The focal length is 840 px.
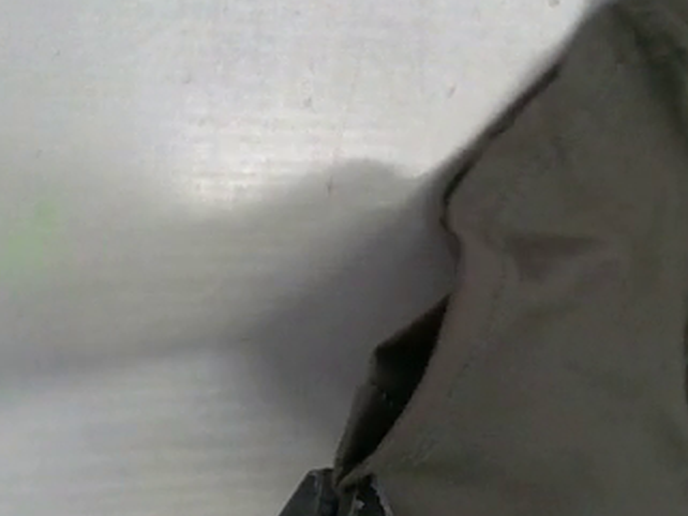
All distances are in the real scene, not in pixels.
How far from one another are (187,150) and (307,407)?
0.07 m

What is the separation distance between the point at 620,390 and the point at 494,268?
62mm

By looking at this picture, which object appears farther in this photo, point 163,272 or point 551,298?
point 551,298

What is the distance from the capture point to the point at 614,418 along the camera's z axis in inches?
8.87

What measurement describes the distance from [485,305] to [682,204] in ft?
0.19

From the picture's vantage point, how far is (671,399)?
230 mm

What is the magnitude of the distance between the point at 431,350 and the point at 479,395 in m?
0.02

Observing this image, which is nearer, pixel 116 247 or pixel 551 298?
pixel 116 247

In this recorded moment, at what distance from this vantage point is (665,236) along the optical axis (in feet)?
0.68

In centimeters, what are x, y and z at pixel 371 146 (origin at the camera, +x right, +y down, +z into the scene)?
(0.6, -2.3, 17.6)

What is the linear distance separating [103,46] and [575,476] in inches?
6.45

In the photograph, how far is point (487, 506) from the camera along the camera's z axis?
22.3 cm

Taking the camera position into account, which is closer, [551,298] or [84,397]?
[84,397]

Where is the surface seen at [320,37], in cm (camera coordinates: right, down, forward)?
(-0.4, -4.1, 16.4)

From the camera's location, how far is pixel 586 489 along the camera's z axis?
0.761ft

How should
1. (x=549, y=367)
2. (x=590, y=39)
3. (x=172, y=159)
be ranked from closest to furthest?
(x=172, y=159) < (x=590, y=39) < (x=549, y=367)

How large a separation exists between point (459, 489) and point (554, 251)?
0.07 m

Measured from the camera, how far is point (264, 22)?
0.16 meters

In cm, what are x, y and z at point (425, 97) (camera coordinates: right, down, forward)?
(1.7, -3.3, 17.6)

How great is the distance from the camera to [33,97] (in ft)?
0.49

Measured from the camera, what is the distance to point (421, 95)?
17.5 centimetres

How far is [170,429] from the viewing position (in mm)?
183

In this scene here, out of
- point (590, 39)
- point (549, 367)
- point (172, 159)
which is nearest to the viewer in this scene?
point (172, 159)
